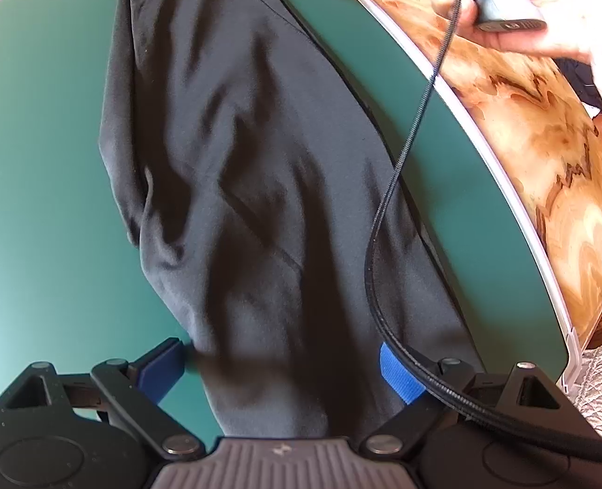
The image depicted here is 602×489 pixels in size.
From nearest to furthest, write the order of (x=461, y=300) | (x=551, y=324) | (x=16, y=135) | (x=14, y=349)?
(x=14, y=349)
(x=16, y=135)
(x=461, y=300)
(x=551, y=324)

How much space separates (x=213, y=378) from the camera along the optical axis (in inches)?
5.49

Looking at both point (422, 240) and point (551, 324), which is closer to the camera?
point (422, 240)

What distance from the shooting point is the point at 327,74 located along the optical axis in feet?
0.706

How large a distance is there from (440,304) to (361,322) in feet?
0.170

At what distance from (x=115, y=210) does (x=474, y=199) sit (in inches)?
9.57

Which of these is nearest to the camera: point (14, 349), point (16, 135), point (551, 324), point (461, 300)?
point (14, 349)

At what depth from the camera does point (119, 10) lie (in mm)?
188

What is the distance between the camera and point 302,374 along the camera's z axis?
0.150 metres

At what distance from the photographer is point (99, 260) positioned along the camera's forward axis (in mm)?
149

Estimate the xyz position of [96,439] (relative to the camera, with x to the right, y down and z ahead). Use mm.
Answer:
(-40, 38, 52)

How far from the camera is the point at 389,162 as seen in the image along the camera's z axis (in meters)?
0.204

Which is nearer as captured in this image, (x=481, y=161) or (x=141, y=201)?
(x=141, y=201)

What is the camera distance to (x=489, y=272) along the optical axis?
224 millimetres

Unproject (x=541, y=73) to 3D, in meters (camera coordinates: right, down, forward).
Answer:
(0.432, -0.308, 0.450)

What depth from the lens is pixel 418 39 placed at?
0.317m

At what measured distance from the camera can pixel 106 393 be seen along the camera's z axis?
0.068 m

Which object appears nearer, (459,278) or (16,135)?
(16,135)

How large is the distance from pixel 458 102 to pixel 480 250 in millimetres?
140

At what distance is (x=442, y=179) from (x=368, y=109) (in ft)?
0.241

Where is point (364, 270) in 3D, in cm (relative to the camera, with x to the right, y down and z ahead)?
(3.4, 1.4, 18.1)

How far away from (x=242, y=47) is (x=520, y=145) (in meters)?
0.307

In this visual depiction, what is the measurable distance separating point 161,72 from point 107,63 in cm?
4.6
